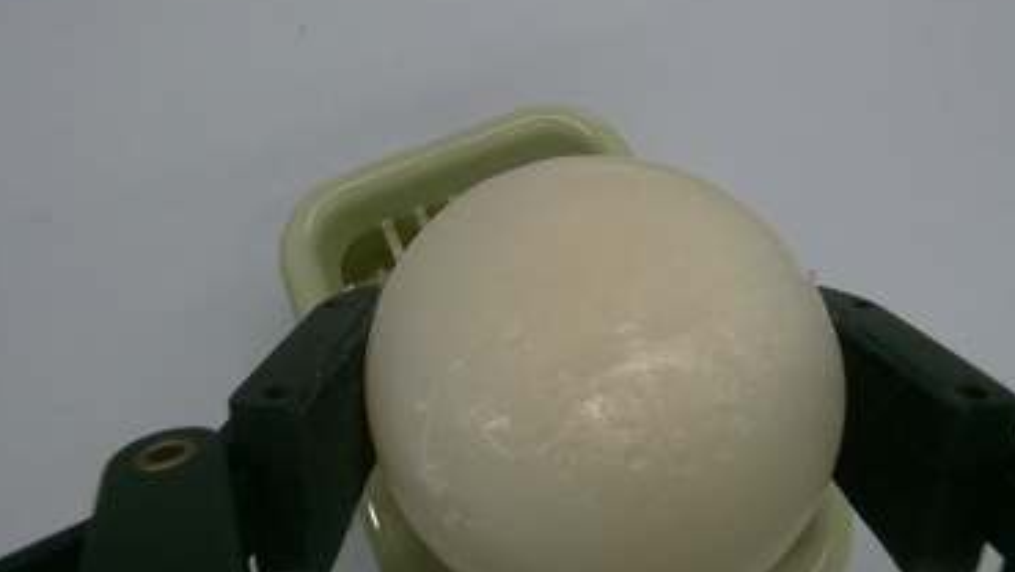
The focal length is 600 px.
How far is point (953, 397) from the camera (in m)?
0.067
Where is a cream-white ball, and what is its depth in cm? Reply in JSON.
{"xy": [609, 386], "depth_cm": 6.8}
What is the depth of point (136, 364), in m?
0.155
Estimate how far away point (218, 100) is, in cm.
19.0
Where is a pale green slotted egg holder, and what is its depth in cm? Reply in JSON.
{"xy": [361, 215], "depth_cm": 14.2}
